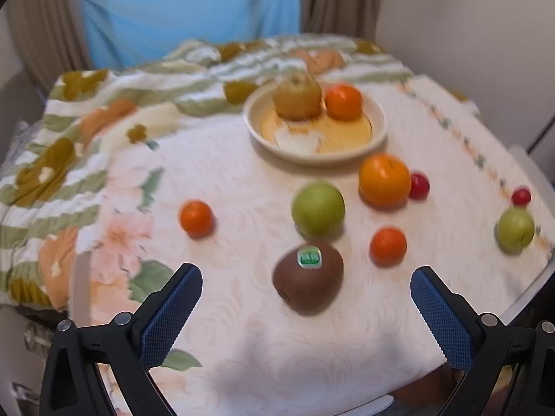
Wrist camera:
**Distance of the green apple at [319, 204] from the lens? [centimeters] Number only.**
21.7

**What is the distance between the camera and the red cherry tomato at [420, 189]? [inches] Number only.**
10.6

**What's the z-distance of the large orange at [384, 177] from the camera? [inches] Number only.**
9.6

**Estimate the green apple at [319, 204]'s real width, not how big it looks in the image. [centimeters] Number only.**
4.9

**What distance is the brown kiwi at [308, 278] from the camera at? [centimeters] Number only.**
18.1

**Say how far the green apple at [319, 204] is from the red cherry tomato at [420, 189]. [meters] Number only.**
0.132

